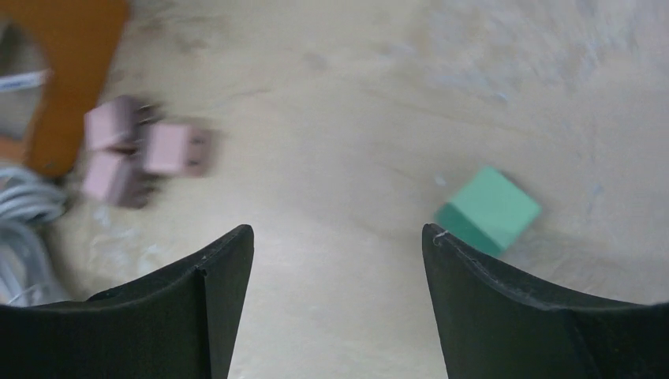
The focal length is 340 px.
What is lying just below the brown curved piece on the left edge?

a bundled grey cable

quick q: point (13, 126) farther from cam than point (192, 247)? (yes/no)

yes

Report the depth value at the green cube-shaped plug at (487, 209). I need it in inches.

7.6 in

How long would a straight line from the green cube-shaped plug at (487, 209) to point (483, 131) be, in inches?

2.4 in

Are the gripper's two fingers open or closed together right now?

open, with a gap between

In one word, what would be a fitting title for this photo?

Blocks

